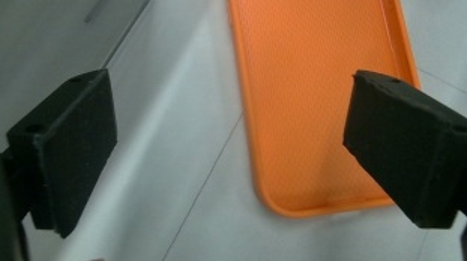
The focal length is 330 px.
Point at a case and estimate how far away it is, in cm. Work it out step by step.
Pixel: (319, 66)
Endpoints: (240, 82), (412, 55)
Apparent size = √((412 − 240)² + (82 − 55)²) = 174 px
Actual size ≈ 7.7 cm
Depth = focal length × actual size ÷ apparent size = 330 × 7.7 ÷ 174 = 14.6 cm
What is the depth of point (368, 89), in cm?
8.8
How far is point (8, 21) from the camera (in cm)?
14.6
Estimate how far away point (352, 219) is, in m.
0.136
